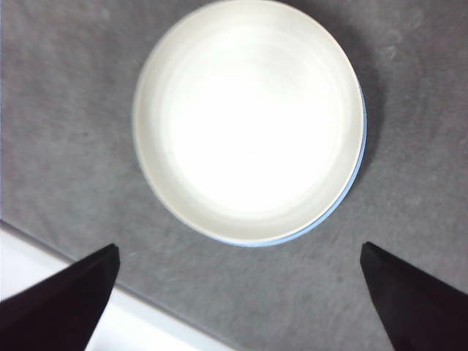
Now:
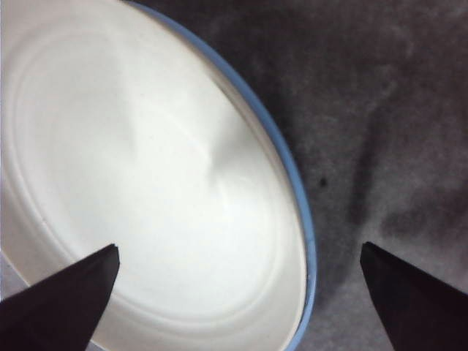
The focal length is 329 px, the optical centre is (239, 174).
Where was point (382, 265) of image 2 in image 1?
on the gripper
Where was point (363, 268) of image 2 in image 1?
on the gripper
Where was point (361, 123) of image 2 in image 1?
[380, 70]
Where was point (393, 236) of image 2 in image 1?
[398, 126]
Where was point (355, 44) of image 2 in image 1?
[377, 35]
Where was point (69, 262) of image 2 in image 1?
[176, 182]
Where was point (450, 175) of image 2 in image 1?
[422, 90]
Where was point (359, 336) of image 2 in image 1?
[381, 196]
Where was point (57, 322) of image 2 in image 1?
on the gripper
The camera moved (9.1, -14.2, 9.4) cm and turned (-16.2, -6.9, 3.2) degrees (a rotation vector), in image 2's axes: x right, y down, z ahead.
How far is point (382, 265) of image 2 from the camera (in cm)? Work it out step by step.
In image 1: it moves with the camera, so can't triangulate
Estimated depth: about 10.5 cm
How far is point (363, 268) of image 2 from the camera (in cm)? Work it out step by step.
In image 1: it moves with the camera, so can't triangulate
Estimated depth: about 12.1 cm
